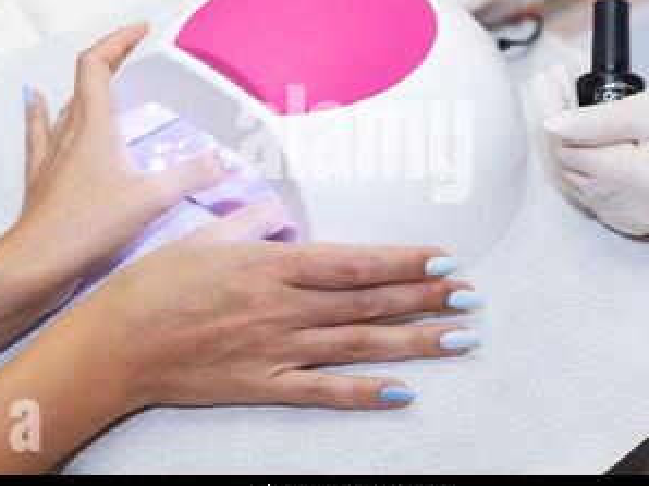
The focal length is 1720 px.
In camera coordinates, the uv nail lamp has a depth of 0.86 m.
